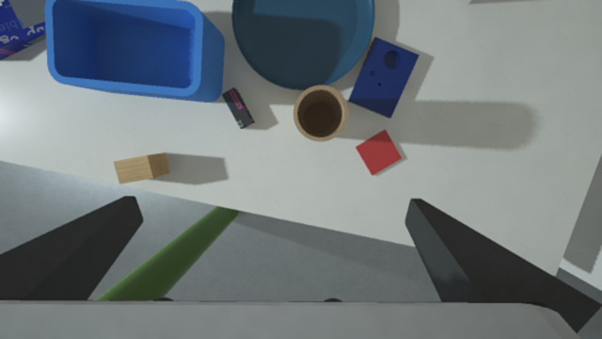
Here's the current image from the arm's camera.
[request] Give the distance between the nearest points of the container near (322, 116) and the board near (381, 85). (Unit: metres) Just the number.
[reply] 0.02
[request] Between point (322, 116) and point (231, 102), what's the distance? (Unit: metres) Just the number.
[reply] 0.12
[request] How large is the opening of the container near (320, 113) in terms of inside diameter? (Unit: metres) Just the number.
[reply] 0.05
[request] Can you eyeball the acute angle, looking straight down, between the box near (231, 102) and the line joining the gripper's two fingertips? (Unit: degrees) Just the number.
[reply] 62
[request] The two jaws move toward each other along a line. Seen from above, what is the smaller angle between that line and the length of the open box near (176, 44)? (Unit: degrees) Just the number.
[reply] 5
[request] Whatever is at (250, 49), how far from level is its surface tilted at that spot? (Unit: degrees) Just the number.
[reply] 23
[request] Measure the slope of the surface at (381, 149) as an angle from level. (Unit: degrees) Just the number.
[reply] 0
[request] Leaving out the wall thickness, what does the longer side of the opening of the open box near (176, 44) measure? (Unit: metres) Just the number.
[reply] 0.16
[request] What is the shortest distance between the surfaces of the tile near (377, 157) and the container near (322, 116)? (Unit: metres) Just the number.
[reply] 0.04
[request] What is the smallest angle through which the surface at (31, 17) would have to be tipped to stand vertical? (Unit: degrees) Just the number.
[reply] 80
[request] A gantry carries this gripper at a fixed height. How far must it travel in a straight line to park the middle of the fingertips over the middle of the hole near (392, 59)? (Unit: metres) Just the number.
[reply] 0.17
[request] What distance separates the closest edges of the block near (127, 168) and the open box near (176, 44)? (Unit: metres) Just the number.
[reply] 0.08
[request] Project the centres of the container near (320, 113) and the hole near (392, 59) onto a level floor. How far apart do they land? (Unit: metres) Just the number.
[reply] 0.12
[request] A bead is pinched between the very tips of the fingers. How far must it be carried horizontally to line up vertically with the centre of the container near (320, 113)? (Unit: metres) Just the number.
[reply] 0.05
